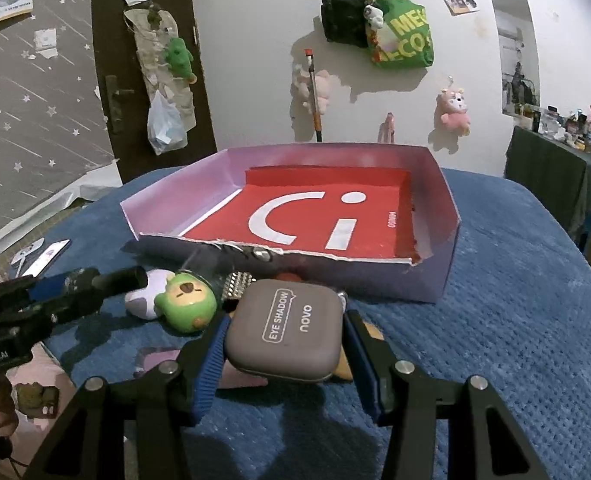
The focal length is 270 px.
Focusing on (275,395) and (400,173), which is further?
(400,173)

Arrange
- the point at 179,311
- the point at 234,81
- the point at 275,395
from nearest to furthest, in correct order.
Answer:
the point at 275,395 → the point at 179,311 → the point at 234,81

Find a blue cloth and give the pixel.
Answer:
[522,338]

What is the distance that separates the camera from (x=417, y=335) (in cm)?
15.2

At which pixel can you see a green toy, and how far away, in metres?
[186, 308], 0.161 metres

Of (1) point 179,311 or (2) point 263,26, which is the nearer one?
(1) point 179,311

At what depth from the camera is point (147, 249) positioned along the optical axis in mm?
259

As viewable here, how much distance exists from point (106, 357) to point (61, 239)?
39.6 cm

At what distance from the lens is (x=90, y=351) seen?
158 mm

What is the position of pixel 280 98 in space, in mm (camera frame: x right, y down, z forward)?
(-77, -797, 1344)

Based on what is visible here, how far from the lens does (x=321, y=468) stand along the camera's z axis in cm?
9.1

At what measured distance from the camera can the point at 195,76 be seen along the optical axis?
45.46 inches

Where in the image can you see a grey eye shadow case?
[287,330]

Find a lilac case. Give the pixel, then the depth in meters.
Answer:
[142, 302], 0.181 meters

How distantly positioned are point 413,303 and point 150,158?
121.3 centimetres

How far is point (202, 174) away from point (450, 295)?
353 mm

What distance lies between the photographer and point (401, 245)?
0.235 meters

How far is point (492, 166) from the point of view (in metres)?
1.185

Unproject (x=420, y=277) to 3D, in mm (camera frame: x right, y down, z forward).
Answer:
(83, 24, 160)

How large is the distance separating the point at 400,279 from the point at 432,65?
1.425 meters

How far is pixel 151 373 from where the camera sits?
66 mm
